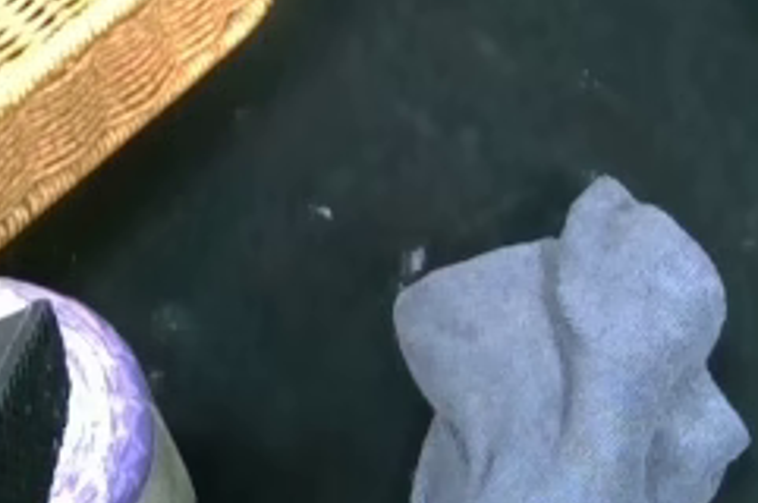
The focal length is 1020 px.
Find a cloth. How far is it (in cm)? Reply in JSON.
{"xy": [583, 419], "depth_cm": 26.5}
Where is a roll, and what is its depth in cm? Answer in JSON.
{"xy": [121, 438], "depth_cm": 20.2}
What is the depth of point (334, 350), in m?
0.327
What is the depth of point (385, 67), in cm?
36.4
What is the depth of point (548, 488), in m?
0.261
